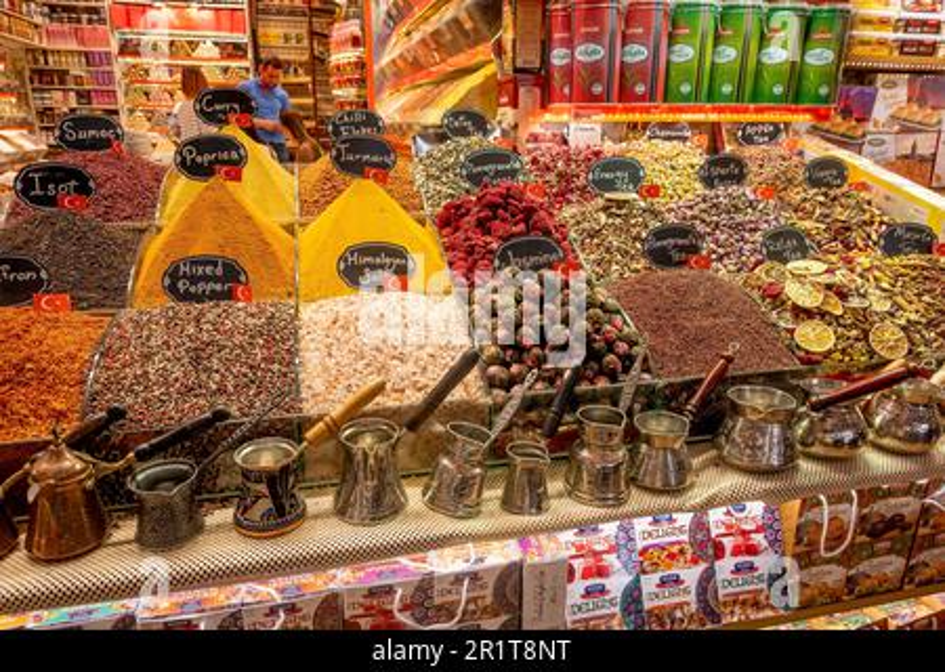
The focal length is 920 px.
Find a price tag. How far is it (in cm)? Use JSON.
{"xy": [204, 278], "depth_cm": 159.5}
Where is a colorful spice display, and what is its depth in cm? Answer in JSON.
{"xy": [196, 362], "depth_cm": 141.7}
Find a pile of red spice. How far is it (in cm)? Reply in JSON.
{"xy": [494, 227], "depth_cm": 178.1}
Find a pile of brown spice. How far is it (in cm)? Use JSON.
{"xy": [698, 324], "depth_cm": 160.5}
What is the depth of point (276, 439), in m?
1.296
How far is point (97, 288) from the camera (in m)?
1.638
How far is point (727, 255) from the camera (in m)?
1.936
